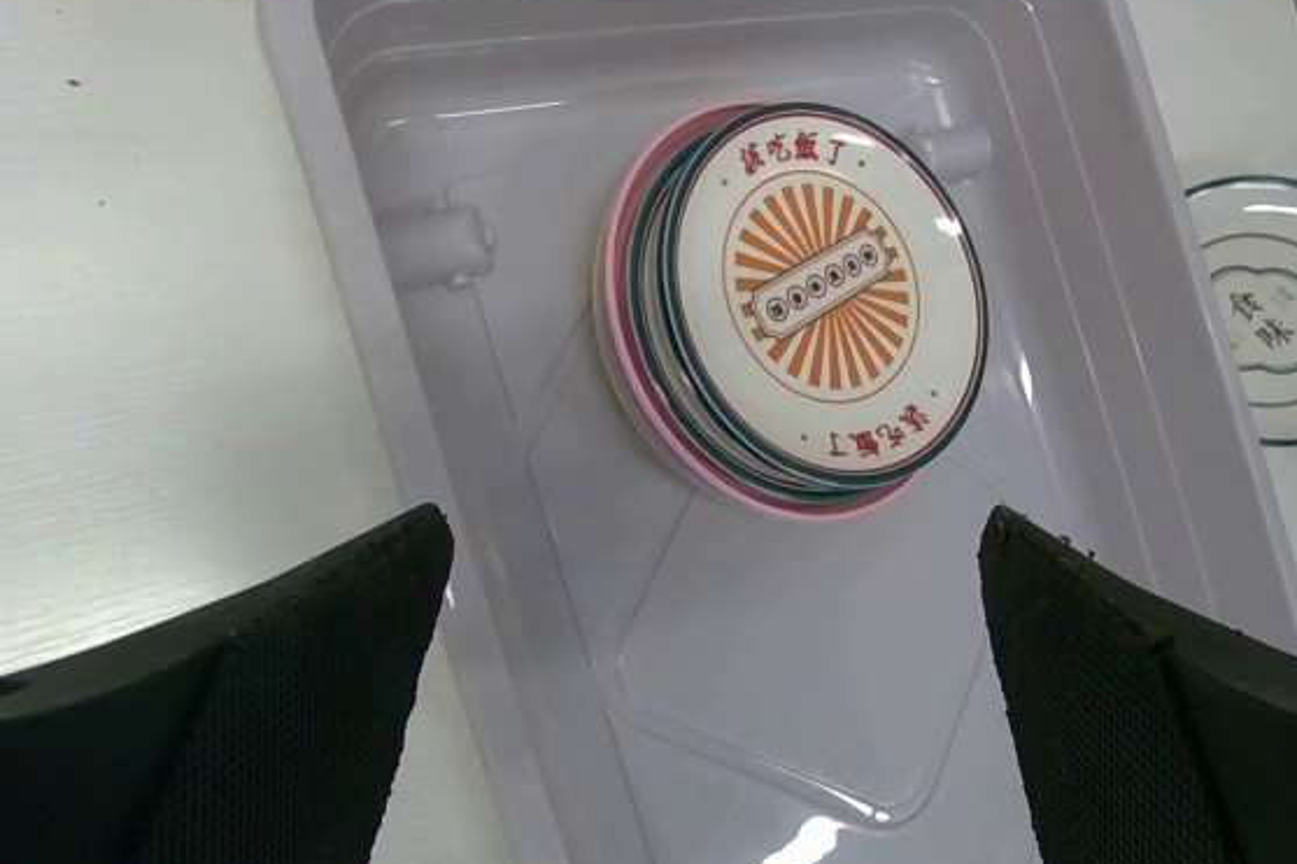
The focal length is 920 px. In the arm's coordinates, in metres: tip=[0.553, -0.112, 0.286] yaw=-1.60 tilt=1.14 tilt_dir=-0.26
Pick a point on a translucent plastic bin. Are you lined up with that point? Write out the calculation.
Translucent plastic bin: pixel (350, 40)
Spot straight below the gripper: (451, 574)
Offset right in the picture ≈ -0.060 m
Offset up in the picture ≈ 0.185 m
Picture right, in the arm's axes = (cos(yaw), sin(yaw)) = (cos(-1.60), sin(-1.60)) = (-0.029, -1.000)
Picture up, in the arm's axes = (-sin(yaw), cos(yaw)) = (1.000, -0.029)
Move = offset right * picture right + offset up * picture up = -0.060 * (-0.029, -1.000) + 0.185 * (1.000, -0.029) = (0.187, 0.055) m
Goal = tip + move = (0.553, -0.112) + (0.187, 0.055) = (0.740, -0.057) m
Length of the move = sqrt(0.187^2 + 0.055^2) = 0.195 m
Lined up (within 0.02 m)? 0.195 >= 0.02, so no
